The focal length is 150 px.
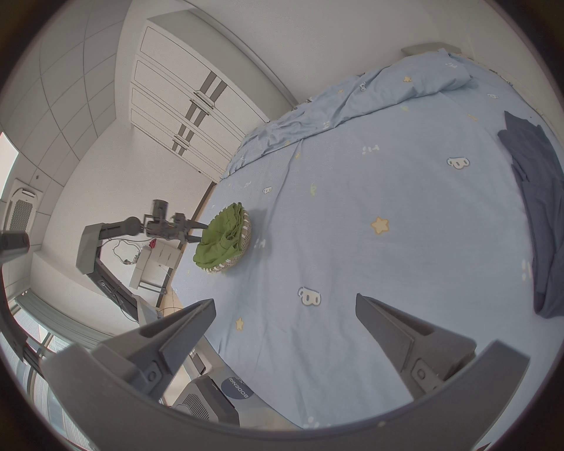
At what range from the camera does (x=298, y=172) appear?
53.2 cm

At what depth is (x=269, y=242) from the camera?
0.45 m

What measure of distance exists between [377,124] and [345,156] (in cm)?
16.9

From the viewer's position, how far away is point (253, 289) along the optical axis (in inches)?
15.62

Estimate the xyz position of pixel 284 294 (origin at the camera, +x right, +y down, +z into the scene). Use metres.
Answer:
(0.009, 0.155, 0.329)

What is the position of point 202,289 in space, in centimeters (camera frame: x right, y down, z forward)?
(-34.3, 27.3, 59.1)

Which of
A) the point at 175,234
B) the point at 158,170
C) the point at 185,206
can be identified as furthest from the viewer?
the point at 185,206

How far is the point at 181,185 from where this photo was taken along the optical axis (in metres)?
2.51

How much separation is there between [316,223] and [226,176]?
1.07 meters

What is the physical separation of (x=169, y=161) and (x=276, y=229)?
2962 mm

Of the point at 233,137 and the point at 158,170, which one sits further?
the point at 158,170

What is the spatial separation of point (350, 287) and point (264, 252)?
0.26 meters

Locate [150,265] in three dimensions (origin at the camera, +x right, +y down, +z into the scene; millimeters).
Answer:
(-2604, 783, 2415)

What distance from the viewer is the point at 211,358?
1.104ft

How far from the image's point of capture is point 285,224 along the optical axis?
443 millimetres

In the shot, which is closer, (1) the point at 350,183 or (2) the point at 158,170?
(1) the point at 350,183

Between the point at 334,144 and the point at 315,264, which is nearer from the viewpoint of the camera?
the point at 315,264

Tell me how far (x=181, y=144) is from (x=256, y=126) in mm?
1226

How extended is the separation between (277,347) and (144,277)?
11.465 ft

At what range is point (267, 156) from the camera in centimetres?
81.7

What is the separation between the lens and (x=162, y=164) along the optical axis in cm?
218.3

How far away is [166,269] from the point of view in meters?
2.68

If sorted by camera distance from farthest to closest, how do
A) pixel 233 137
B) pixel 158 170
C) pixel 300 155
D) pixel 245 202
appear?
pixel 158 170 → pixel 233 137 → pixel 245 202 → pixel 300 155
